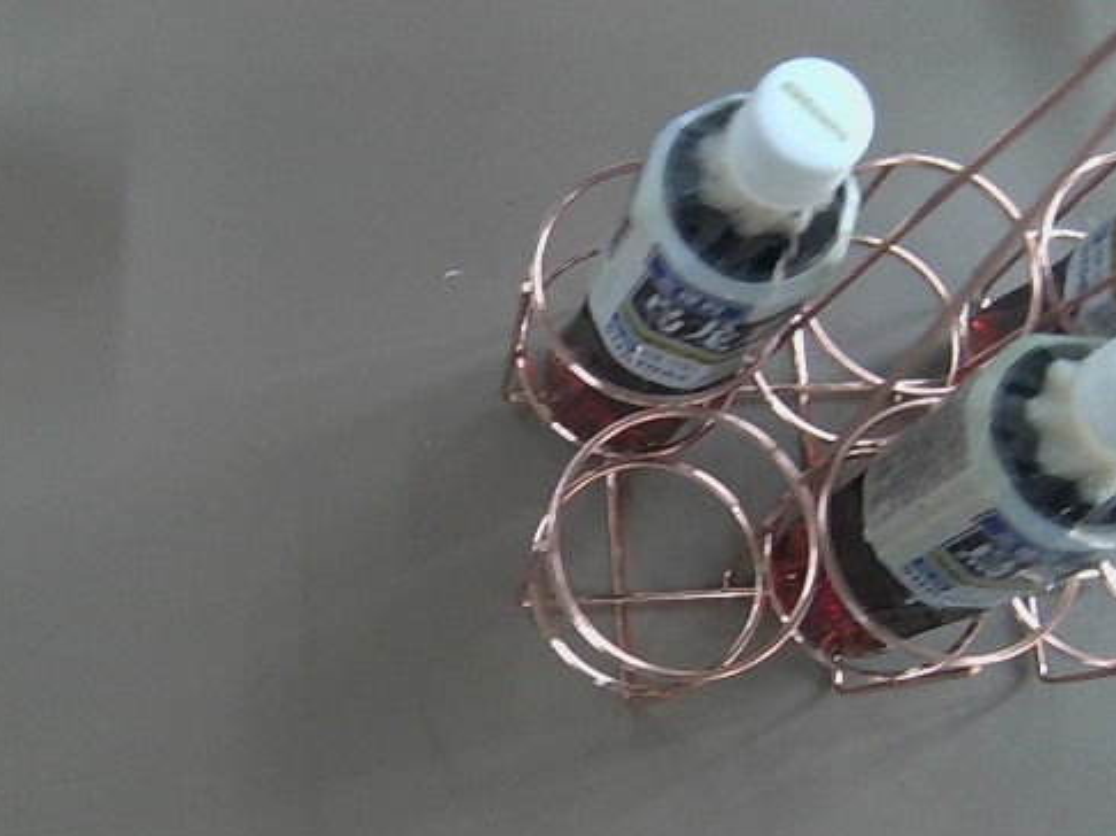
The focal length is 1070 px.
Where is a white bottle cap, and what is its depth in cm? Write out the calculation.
Location: (800, 136)
Opposite edges: (750, 96), (849, 171)
Apparent span = √((849 − 750)² + (171 − 96)²) = 124 px
Real span ≈ 3.0 cm
Distance from the camera = focal length × real span / apparent span = 1070 × 3.0 / 124 = 25.9 cm
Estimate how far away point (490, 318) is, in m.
0.466
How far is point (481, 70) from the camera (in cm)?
49.1
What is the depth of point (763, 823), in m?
0.430
